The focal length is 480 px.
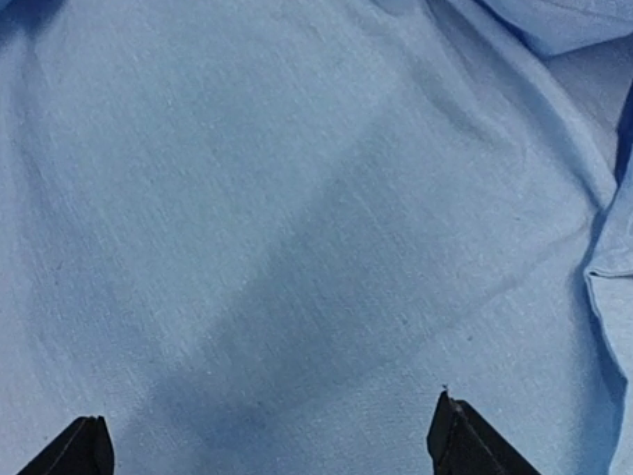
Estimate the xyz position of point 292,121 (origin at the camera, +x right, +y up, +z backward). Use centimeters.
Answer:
(-0.8, 4.2, -16.9)

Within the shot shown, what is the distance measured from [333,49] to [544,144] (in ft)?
0.291

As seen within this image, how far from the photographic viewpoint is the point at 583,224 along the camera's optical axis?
0.532 feet

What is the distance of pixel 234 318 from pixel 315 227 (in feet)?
0.135

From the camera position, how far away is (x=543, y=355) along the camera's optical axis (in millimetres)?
156

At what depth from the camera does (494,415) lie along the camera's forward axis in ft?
0.503

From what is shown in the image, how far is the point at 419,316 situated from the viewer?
0.521 feet

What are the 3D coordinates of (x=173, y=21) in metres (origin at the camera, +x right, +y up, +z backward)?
(-0.057, 0.088, -0.176)

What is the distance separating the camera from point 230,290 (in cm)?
16.0

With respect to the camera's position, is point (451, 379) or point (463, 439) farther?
point (451, 379)

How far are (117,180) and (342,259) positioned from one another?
87 mm

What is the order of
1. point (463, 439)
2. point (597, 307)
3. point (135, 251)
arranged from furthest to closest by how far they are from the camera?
1. point (135, 251)
2. point (597, 307)
3. point (463, 439)

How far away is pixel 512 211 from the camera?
0.536 feet

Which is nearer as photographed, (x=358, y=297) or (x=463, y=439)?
(x=463, y=439)

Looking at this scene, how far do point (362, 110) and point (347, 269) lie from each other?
5.7 centimetres

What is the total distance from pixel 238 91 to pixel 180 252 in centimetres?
6.3

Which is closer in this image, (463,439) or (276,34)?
(463,439)

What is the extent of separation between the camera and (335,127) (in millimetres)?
169

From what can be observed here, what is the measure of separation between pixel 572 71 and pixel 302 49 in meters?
0.109

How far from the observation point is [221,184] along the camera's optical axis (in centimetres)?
16.6

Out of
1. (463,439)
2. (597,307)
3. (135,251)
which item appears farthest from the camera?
(135,251)

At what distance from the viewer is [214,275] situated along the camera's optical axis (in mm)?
161

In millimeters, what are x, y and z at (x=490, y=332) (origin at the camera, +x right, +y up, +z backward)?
(61, -33, -158)
